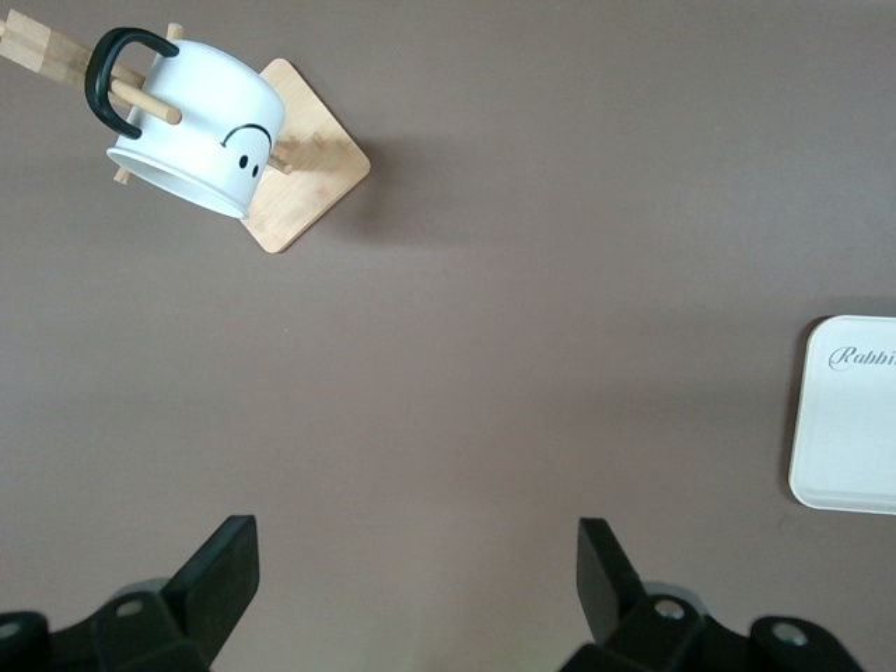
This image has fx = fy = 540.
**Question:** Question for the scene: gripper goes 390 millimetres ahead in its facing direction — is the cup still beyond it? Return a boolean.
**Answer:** false

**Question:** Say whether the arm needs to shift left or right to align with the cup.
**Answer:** left

